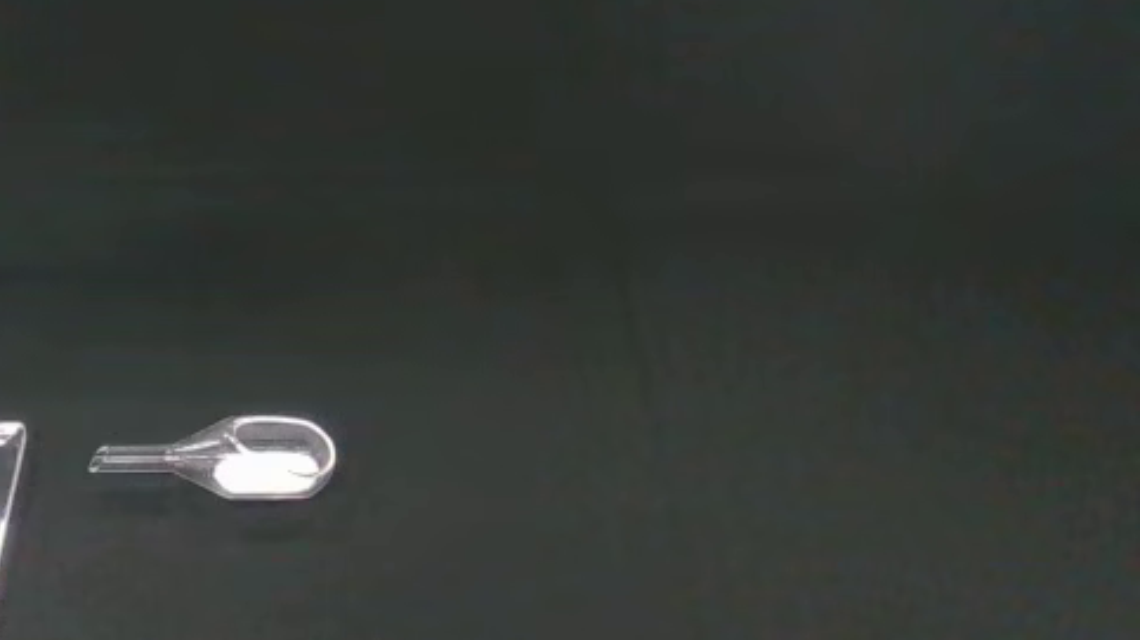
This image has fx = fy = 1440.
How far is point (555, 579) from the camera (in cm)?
59.8
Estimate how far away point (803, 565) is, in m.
0.608
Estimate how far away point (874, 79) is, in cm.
89.0
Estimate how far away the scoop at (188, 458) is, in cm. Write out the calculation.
Real size ≈ 10.8 cm
Opposite edges: (93, 458), (336, 458)
Size in pixels = 336 - 93 = 243 px
Depth = focal length · real size / size in pixels = 1440 · 10.8 / 243 = 64.0 cm
